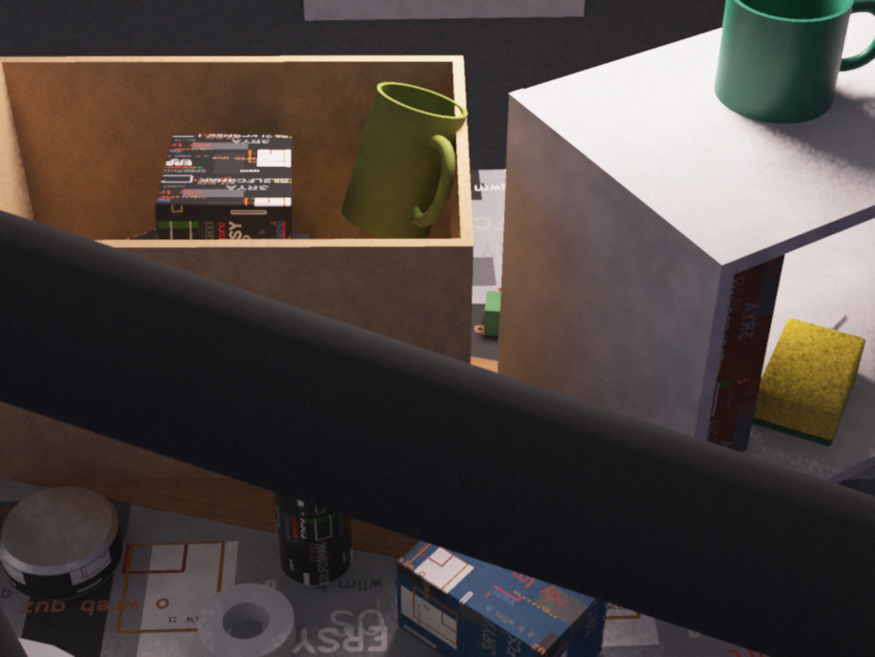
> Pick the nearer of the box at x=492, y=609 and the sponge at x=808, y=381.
The box.
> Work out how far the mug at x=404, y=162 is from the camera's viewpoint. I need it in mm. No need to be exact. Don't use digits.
One thousand eighty-five millimetres.
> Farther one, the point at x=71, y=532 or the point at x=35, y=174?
The point at x=35, y=174.
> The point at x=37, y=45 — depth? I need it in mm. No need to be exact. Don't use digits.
Three thousand two hundred thirty-five millimetres.
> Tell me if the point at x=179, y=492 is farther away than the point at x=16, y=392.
Yes.
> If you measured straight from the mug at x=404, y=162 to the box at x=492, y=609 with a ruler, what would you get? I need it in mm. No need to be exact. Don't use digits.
Three hundred forty-three millimetres.
